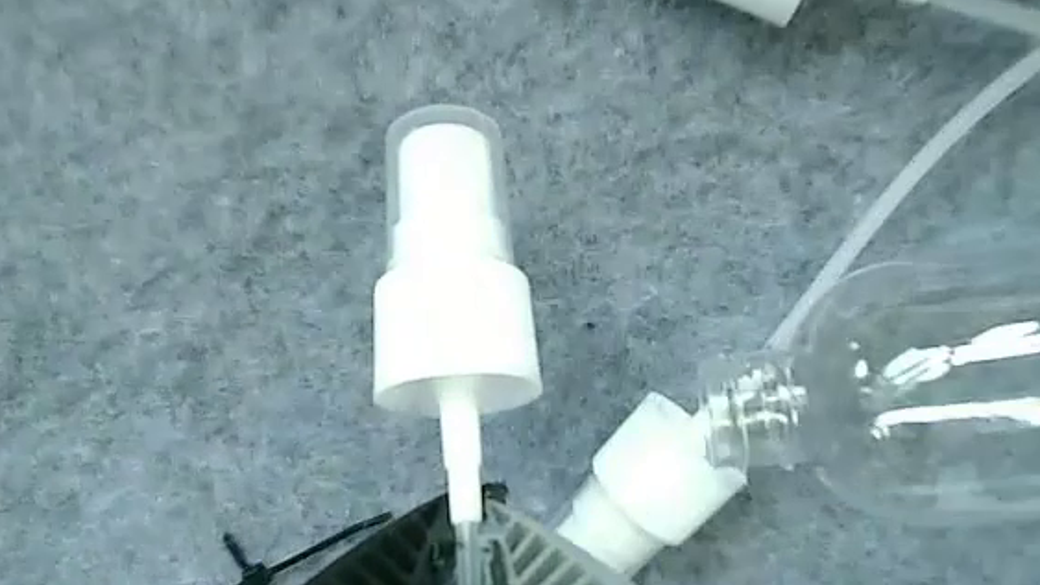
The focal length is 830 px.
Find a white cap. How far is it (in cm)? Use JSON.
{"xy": [653, 489], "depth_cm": 14.1}
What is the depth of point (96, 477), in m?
0.184
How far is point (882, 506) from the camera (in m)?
0.155
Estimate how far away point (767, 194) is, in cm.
14.4
